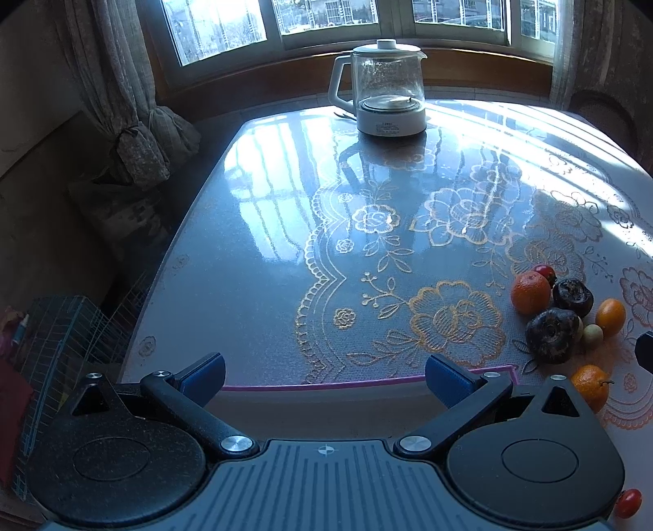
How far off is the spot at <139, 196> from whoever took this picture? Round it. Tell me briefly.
45 in from the camera.
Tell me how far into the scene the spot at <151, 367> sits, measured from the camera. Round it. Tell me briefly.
11 in or so.
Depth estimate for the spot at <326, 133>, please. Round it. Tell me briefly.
Estimated at 21 in.
